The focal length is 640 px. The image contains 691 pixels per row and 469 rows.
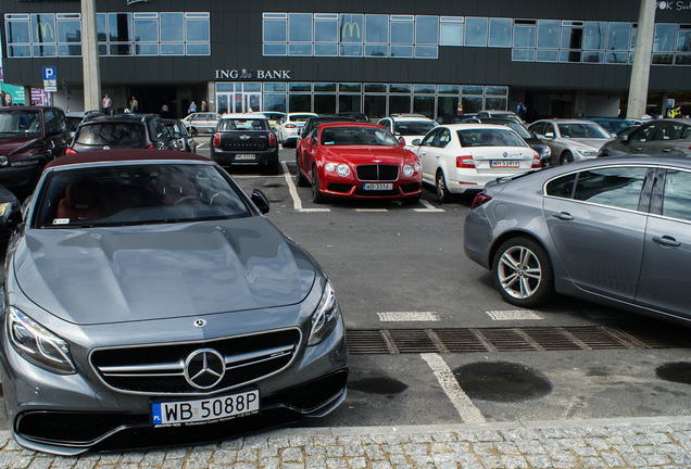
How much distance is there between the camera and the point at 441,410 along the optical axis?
13.2ft

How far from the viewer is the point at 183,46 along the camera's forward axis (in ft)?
133

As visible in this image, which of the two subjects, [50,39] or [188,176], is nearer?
[188,176]

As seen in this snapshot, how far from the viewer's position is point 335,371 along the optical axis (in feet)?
11.7

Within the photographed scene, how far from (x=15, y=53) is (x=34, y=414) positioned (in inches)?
1754

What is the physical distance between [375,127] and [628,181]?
8.70m

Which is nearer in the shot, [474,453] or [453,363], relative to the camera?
[474,453]

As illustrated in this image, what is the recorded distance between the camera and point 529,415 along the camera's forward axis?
13.1ft

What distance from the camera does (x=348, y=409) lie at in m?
4.00

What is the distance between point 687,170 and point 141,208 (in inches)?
168

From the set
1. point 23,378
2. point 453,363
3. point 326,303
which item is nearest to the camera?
point 23,378

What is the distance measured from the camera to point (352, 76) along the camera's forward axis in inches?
1617

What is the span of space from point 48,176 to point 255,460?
2.94 meters

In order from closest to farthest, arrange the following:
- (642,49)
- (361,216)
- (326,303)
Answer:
(326,303) < (361,216) < (642,49)

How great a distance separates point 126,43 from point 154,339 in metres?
41.4

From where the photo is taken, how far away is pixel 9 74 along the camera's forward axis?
4134cm

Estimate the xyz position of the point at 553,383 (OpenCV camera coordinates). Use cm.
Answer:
(145, 104, 448)

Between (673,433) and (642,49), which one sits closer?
(673,433)

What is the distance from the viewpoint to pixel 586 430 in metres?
3.66

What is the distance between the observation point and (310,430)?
3615 millimetres

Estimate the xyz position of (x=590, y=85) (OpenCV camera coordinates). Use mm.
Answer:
(16311, -9946, 42750)

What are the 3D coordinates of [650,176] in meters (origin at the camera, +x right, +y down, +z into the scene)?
(2.53, -0.48, 5.32)

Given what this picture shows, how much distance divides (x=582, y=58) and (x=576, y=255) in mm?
40786
